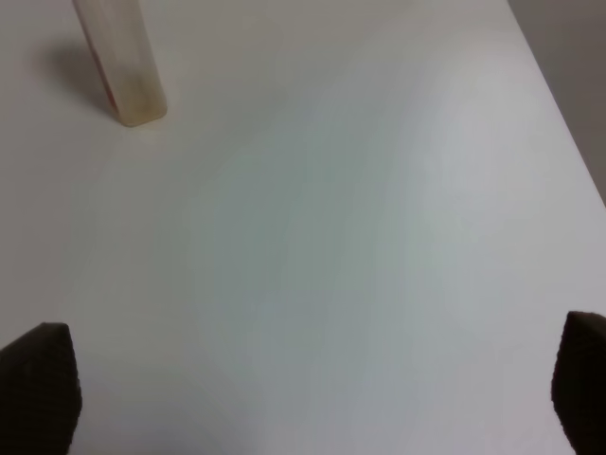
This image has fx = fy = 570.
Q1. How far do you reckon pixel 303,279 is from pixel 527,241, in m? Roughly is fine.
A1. 0.18 m

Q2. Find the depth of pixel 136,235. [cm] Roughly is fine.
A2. 44 cm

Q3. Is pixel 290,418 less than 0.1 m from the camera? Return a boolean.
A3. false

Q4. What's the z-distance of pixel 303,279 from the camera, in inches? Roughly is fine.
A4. 16 in

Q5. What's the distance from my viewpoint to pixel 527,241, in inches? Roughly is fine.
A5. 17 in

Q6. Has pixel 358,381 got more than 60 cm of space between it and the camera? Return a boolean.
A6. false

